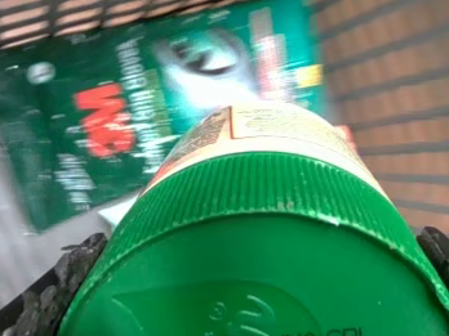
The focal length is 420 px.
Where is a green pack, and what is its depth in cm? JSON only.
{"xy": [97, 94], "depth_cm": 33.2}
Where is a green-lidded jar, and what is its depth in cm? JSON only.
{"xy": [263, 249], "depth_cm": 6.2}
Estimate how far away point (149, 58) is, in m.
0.351
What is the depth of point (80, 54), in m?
0.324
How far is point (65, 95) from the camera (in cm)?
32.0
